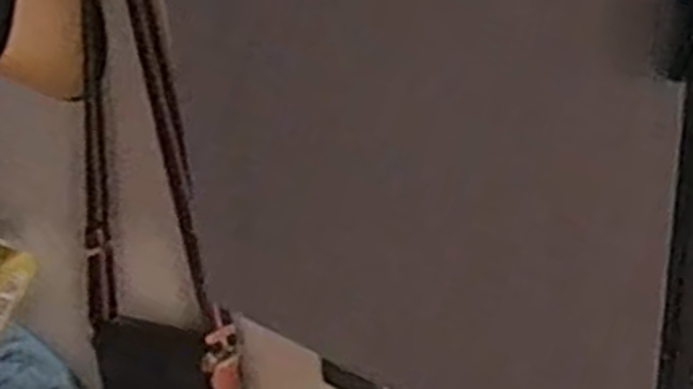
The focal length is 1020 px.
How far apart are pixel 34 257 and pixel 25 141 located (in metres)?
0.182

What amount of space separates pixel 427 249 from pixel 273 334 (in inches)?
9.35

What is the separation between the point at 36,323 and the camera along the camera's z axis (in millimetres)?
1589

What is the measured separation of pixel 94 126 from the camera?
125.5 centimetres

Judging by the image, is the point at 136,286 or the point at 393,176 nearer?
the point at 393,176

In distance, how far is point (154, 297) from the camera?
4.705 ft

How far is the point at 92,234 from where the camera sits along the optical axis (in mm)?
1337

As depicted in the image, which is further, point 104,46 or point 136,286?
point 136,286

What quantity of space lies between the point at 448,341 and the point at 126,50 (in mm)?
548

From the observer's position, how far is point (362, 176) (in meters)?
1.262

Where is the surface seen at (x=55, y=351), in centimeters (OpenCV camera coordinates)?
(-45.1, 24.3, 161.3)

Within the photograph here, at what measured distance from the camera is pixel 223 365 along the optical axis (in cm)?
128.3

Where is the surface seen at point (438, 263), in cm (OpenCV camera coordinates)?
(11.8, 8.8, 130.1)

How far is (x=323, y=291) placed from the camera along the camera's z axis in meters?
1.315

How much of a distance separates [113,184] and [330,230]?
284mm

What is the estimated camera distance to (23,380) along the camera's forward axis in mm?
1598

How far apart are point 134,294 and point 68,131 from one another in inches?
10.50

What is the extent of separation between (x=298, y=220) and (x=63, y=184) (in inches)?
17.93

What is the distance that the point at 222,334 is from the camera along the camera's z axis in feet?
4.180

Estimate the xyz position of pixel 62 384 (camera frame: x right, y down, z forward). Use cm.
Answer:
(-44.5, 29.8, 162.9)
